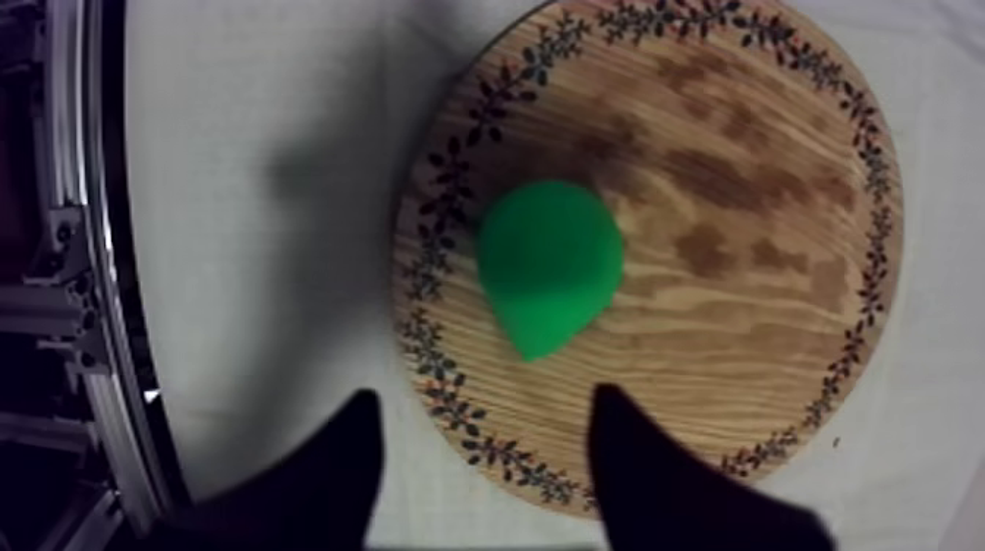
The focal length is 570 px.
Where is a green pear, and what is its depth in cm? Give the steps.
Pixel: (550, 267)
Opposite edges: (514, 189), (584, 328)
Span in pixels = √((584 - 514)² + (328 - 189)²) = 156 px
Actual span ≈ 6.5 cm
Distance = focal length · actual span / span in pixels = 570 · 6.5 / 156 = 23.8 cm
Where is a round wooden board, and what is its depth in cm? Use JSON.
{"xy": [735, 192], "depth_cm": 27.8}
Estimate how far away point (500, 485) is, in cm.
29.7
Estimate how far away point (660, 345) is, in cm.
29.7
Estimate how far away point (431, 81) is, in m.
0.242
